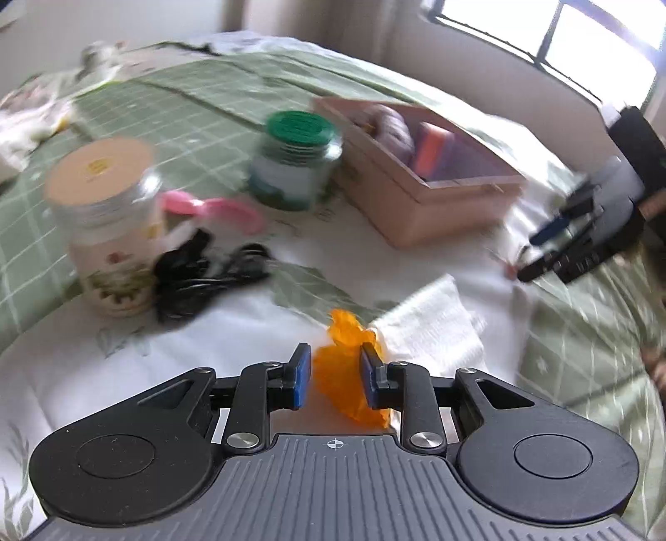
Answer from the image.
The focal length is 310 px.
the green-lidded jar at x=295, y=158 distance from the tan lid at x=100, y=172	153 mm
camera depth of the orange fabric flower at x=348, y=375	146 mm
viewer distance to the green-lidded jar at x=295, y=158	241 mm
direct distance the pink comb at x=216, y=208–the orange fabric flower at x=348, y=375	200 mm
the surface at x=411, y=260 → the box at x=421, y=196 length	61 mm
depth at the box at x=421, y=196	235 mm
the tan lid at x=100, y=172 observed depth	129 mm
